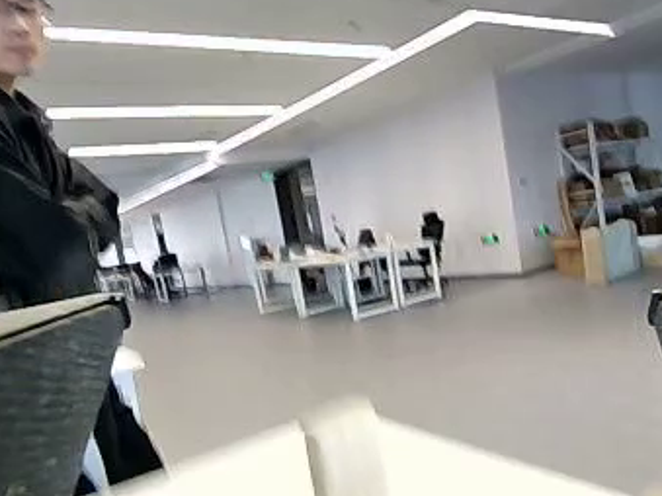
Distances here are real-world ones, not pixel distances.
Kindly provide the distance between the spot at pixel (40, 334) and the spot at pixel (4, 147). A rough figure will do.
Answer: 111 cm.
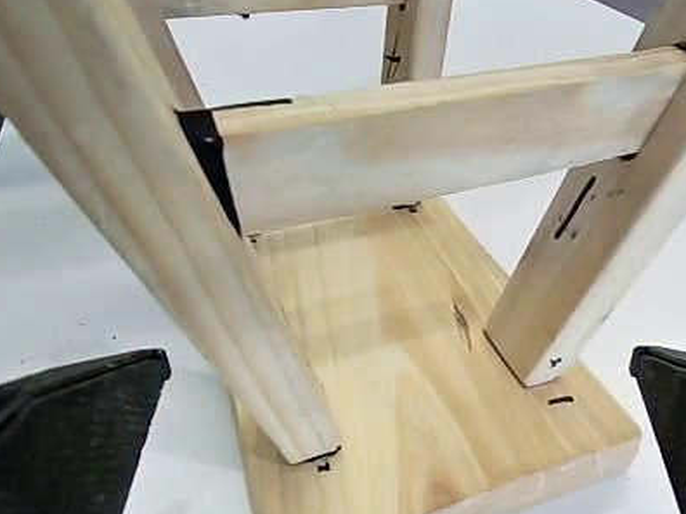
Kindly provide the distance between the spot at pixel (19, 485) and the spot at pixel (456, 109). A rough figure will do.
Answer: 9 cm.
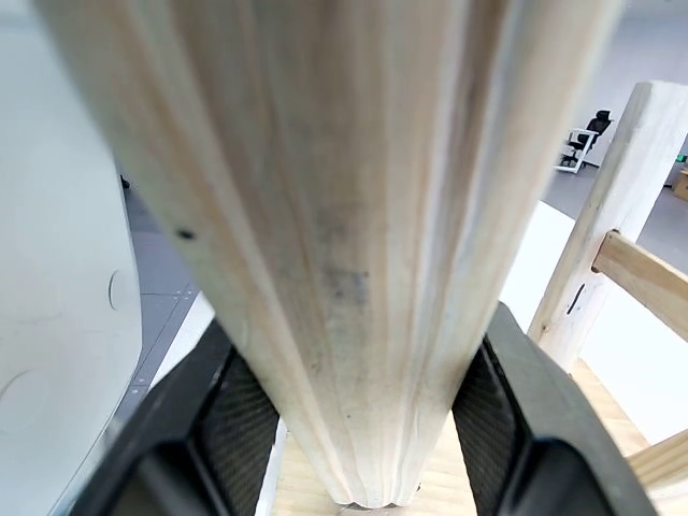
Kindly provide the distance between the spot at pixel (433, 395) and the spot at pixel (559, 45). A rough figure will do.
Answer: 6 cm.
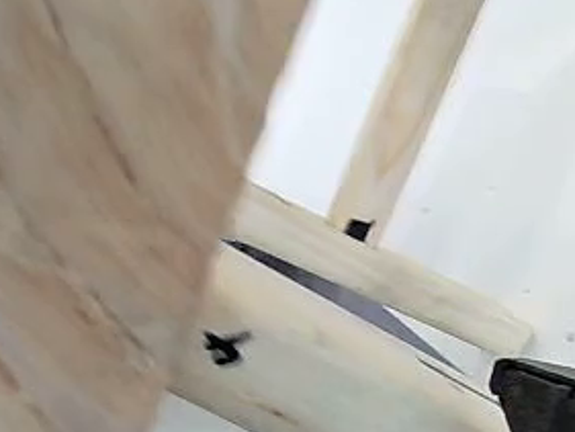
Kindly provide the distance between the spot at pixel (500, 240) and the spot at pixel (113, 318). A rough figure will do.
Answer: 32 cm.
